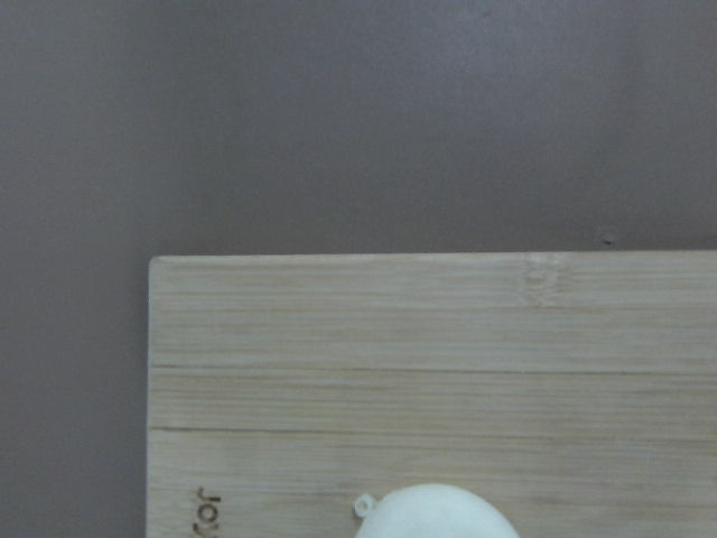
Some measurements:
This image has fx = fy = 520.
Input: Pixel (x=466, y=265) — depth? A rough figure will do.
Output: 7 inches
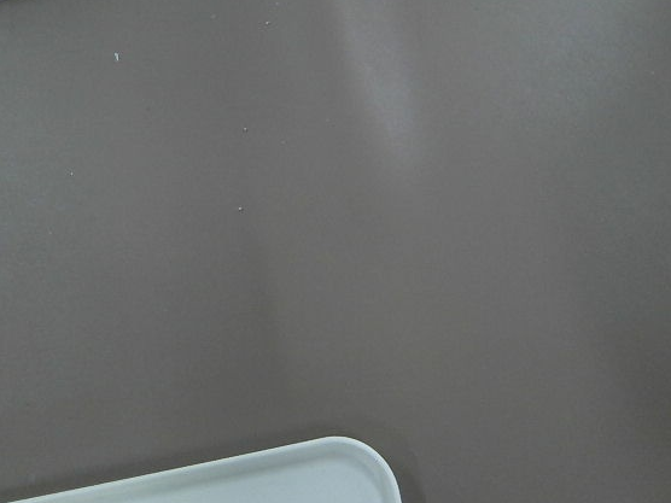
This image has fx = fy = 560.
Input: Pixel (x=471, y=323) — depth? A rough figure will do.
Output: 13 inches
